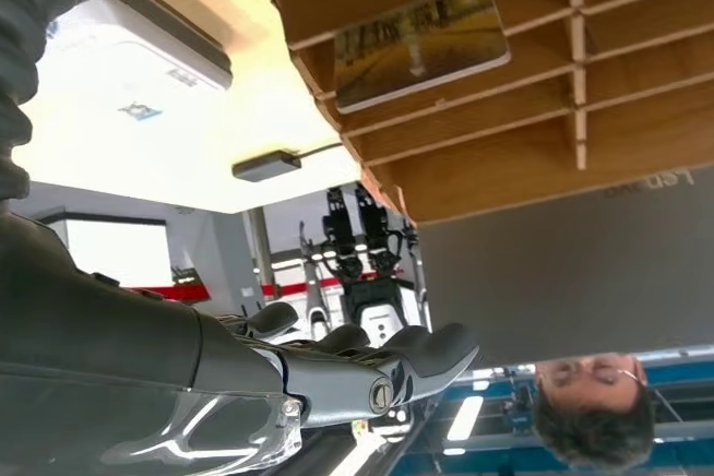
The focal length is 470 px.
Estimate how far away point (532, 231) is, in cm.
36.2
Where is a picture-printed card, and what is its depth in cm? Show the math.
Pixel: (420, 44)
Endpoints: (333, 71), (499, 19)
Size in pixels = sqrt((499 - 333)^2 + (71 - 19)^2) = 174 px
True size: about 5.4 cm
Depth = focal length * true size / size in pixels = 470 * 5.4 / 174 = 14.6 cm
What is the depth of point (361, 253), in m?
2.516
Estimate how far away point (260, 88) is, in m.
0.380
